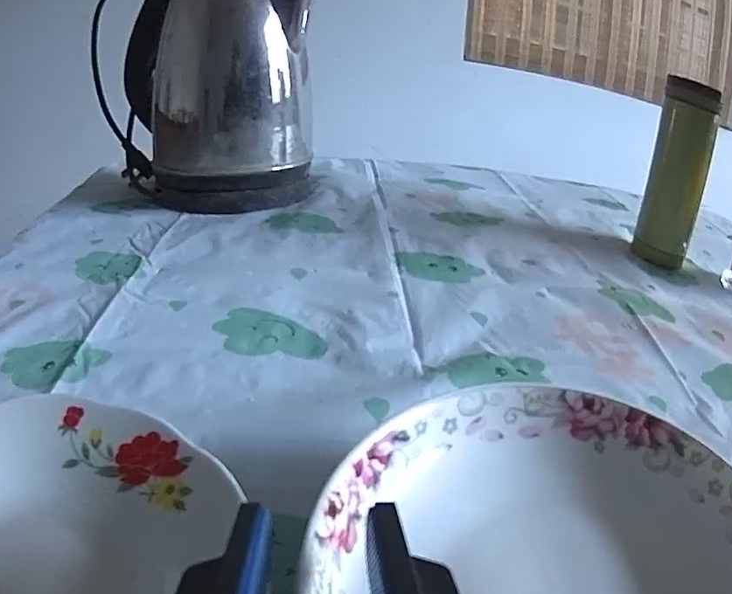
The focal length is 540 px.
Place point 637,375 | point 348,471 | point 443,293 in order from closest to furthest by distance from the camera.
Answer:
point 348,471
point 637,375
point 443,293

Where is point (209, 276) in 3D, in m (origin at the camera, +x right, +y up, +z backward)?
(-0.104, 0.015, -0.346)

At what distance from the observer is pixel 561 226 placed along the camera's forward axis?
20.32 inches

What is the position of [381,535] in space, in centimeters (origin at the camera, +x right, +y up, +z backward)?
(0.4, -4.8, -10.0)

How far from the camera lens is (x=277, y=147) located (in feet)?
1.56

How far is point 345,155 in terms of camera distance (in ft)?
5.73

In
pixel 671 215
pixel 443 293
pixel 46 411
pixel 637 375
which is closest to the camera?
pixel 46 411

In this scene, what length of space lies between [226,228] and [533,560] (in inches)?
13.53

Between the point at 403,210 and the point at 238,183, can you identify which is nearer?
the point at 238,183

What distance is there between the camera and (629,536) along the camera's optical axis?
0.17m

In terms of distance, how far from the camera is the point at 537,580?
157 millimetres

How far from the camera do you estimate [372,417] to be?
0.23 metres

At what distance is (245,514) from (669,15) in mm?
2173

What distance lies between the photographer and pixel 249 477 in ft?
0.63

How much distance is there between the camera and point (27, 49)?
1453mm

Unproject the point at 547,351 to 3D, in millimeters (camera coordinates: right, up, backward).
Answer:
(106, -29, -298)

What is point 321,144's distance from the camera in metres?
1.73

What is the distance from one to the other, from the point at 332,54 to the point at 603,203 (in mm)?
1214

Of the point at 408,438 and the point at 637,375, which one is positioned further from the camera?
the point at 637,375

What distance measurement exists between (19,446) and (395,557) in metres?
0.16

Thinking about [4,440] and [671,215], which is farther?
[671,215]

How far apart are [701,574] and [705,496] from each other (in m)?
0.03

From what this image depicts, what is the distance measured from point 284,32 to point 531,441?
0.40 metres
